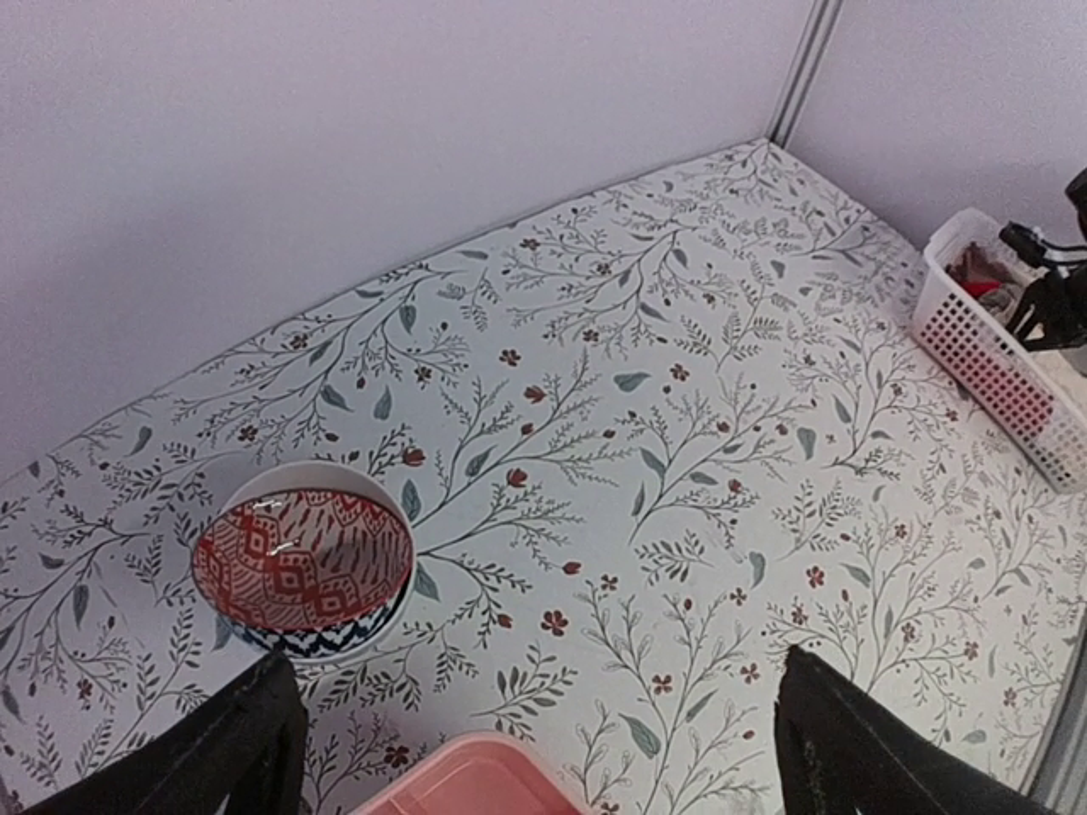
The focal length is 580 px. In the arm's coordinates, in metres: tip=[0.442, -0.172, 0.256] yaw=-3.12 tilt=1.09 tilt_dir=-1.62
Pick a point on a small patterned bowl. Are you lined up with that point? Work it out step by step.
Small patterned bowl: at (303, 561)
Where the gripper would land if lowered straight down: (492, 738)
Error right in the picture ≈ -0.115 m
Error up in the picture ≈ 0.098 m
Picture right, in the arm's axes = (cos(yaw), sin(yaw)) = (cos(-3.12), sin(-3.12)) = (-1.000, -0.022)
Picture up, in the arm's axes = (-sin(yaw), cos(yaw)) = (0.022, -1.000)
Move = error right × picture right + error up × picture up = -0.115 × (-1.000, -0.022) + 0.098 × (0.022, -1.000) = (0.117, -0.095) m
Target = tip + move = (0.442, -0.172) + (0.117, -0.095) = (0.559, -0.267) m
Length of the move = √(0.117² + (-0.095)²) = 0.151 m
Lined up (within 0.02 m)? 0.151 ≥ 0.02, so no
